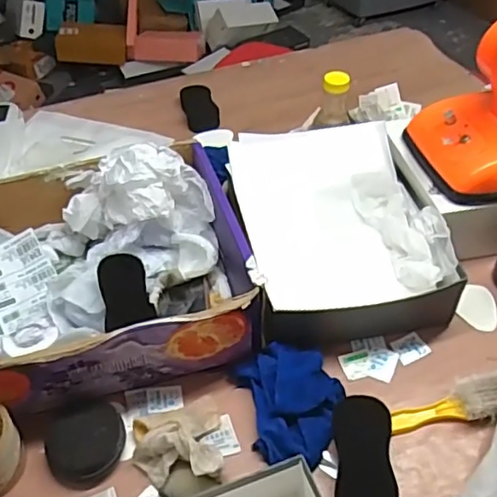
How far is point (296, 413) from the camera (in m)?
0.69
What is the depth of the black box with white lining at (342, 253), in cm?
85.8
